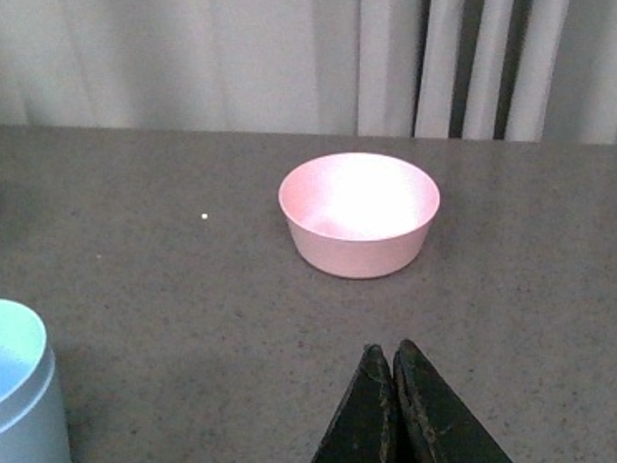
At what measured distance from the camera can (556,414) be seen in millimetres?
375

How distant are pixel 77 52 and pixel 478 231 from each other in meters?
0.425

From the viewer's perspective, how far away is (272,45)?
2.048 ft

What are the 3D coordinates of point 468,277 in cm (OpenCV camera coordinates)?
(11.6, 3.3, 47.5)

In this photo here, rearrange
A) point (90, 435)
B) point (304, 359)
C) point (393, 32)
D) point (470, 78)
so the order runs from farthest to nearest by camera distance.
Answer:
point (470, 78) → point (393, 32) → point (304, 359) → point (90, 435)

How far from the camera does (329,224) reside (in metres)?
0.531

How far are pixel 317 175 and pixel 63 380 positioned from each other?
0.241 metres

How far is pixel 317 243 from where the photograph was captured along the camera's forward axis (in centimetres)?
45.9

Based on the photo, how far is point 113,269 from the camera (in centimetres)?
49.4

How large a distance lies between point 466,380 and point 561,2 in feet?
1.146

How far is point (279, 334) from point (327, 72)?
29.9cm

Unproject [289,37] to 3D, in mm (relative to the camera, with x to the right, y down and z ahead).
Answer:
(-18, -182, 615)

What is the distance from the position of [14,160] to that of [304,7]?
12.14 inches

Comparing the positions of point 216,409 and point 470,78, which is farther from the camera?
point 470,78

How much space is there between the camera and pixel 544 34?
0.577m

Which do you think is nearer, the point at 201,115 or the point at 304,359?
the point at 304,359

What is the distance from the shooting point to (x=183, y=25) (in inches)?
25.05

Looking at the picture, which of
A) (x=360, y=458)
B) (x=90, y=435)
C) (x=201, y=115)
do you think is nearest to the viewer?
(x=360, y=458)

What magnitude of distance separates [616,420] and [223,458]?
221mm

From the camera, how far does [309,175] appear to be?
0.527 metres

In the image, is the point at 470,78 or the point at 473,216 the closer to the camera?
the point at 473,216

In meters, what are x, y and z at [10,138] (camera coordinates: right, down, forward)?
(-0.297, -0.093, 0.666)

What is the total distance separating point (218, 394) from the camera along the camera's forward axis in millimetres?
395
